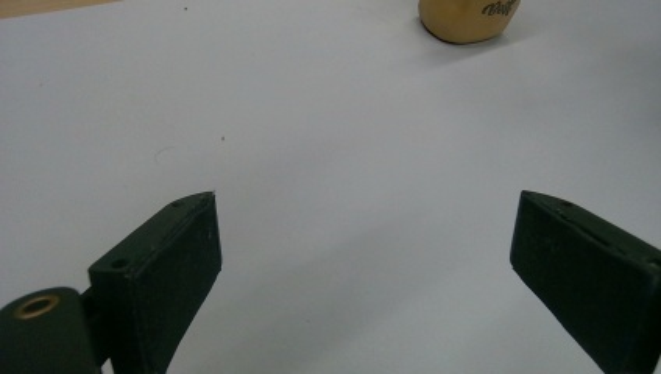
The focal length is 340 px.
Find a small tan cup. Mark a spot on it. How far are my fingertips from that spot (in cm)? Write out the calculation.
Where the fingertips would meet: pixel (361, 206), depth ≈ 11.2 cm
Small tan cup: pixel (465, 21), depth ≈ 28.1 cm
Ahead = object depth - fingertip depth = 28.1 - 11.2 = 16.9 cm
Right of the fingertips ≈ 10.4 cm
Down from the fingertips ≈ -14.5 cm
Total distance = √(ahead² + right² + down²) = √(16.9² + 10.4² + (-14.5)²) = 24.6 cm
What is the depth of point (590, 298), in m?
0.072
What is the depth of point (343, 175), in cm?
20.5
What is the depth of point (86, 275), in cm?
15.8
